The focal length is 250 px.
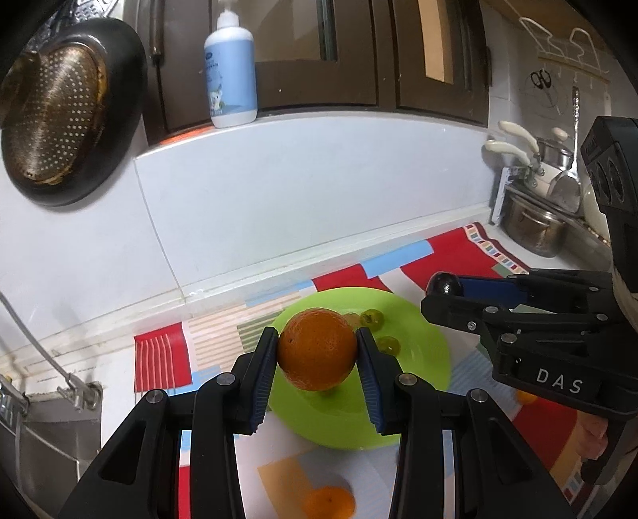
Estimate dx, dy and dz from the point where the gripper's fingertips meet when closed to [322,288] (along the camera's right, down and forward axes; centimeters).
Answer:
(0.9, -0.9, 22.7)

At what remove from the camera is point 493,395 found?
203mm

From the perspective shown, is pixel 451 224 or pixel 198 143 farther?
pixel 451 224

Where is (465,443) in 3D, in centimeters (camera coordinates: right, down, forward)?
(4.4, 5.1, 4.9)

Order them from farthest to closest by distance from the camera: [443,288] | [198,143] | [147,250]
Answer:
[147,250] > [198,143] > [443,288]

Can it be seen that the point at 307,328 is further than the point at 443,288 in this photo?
No

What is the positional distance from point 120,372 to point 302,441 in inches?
11.03

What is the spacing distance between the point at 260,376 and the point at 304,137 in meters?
0.274

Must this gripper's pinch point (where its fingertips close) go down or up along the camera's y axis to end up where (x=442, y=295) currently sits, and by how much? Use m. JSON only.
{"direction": "up", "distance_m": 0.021}

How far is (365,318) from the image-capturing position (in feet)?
0.958

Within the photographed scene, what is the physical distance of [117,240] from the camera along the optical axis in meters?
0.228

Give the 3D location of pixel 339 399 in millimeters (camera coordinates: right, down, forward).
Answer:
(25, 134, 229)

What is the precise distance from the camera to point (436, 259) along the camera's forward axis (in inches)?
16.18

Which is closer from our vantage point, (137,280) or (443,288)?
(443,288)

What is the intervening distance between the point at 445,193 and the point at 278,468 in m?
0.516

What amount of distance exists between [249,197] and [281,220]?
55mm

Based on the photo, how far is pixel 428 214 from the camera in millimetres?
436

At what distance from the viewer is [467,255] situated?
418 mm

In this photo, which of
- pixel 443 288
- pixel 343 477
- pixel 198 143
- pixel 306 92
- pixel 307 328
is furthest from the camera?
pixel 306 92

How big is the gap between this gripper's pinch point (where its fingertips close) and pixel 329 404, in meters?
0.140

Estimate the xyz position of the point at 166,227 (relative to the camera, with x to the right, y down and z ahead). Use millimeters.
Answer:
(-181, -52, 254)

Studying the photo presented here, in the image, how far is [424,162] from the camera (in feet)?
1.190

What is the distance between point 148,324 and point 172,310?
0.157 feet

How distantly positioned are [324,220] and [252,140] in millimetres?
154

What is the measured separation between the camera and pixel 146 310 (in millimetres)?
289

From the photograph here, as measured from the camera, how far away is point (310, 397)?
230mm

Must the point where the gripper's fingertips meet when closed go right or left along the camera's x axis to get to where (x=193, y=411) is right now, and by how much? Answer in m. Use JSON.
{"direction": "left", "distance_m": 0.039}
